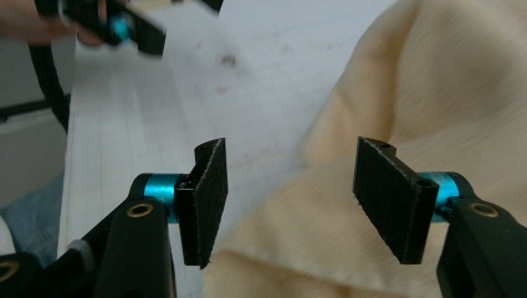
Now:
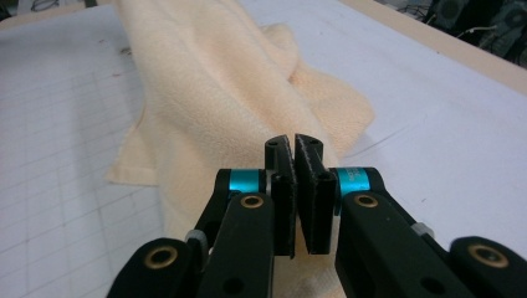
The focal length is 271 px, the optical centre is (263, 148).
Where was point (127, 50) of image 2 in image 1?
[229, 60]
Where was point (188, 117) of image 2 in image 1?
hidden
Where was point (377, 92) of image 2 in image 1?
out of view
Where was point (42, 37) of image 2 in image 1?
hidden
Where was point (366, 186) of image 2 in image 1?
on the gripper
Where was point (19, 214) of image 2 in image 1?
hidden
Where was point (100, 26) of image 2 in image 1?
[194, 27]
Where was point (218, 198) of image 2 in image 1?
on the gripper
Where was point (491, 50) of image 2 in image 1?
out of view
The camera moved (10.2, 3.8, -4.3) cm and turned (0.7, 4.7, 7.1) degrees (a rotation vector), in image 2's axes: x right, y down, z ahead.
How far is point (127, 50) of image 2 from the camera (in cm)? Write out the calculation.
Match in image 1: (229, 60)
Lens distortion: small
Without the rotation = (229, 60) rotated by (-0.7, -4.7, -7.1) degrees = (196, 69)
Shift in x = 196 - 127 = 69 px
Pixels from centre = 196 - 263 = -67 px
Depth = (focal length × move right - pixels from centre × move ahead) / shift = (271 × 10.2 - (-67) × (-4.3)) / 69 = (2764.2 - 288.1) / 69 = 2476.1 / 69 = 35.9 cm
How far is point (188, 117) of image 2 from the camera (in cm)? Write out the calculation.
Match in image 1: hidden, so can't triangulate
Estimated depth ≈ 17.3 cm
